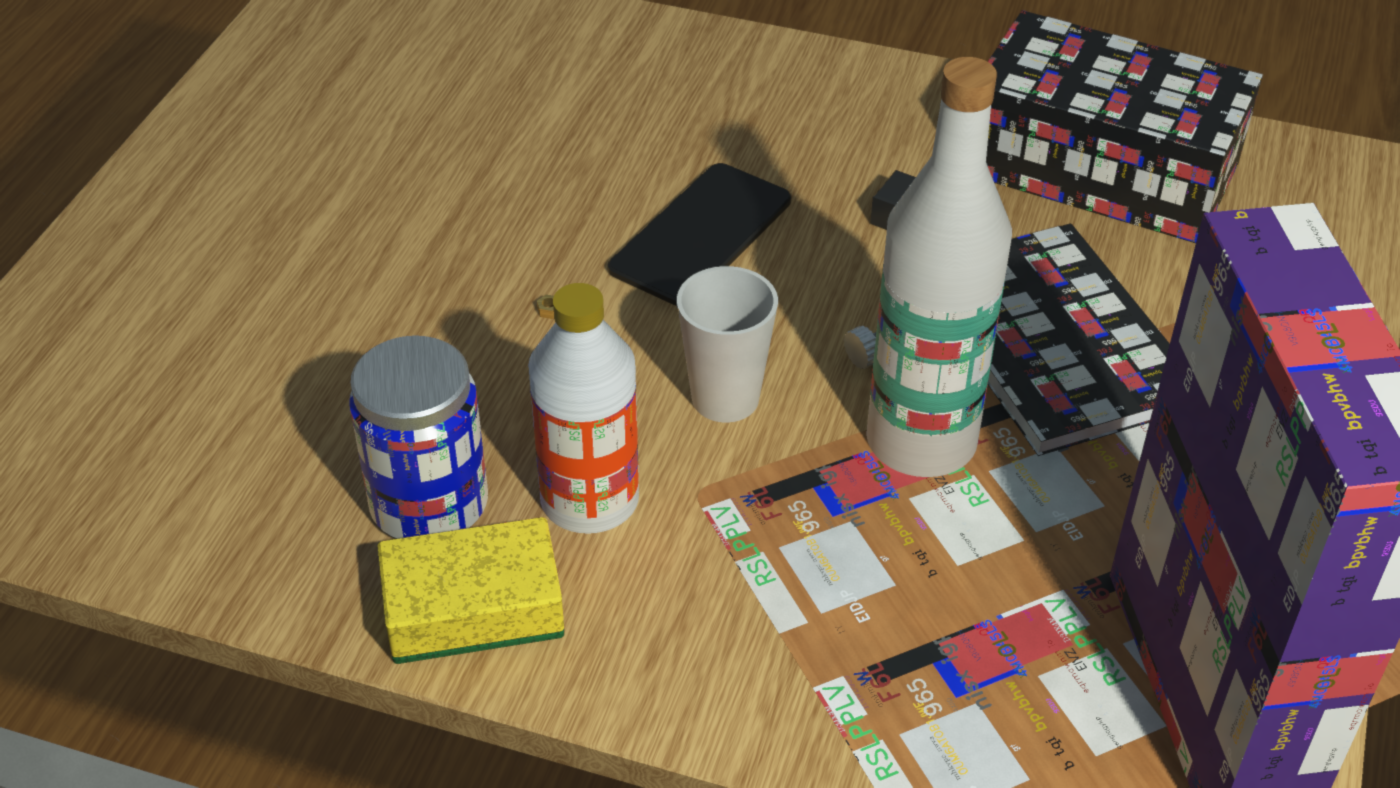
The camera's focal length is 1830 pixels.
depth reading for the spot at pixel (x=1197, y=100) - 137.7 cm.
camera depth of the sponge at (x=470, y=590) - 110.8 cm.
more distant of the jar at (x=418, y=437) / the box at (x=1116, y=124) - The box.
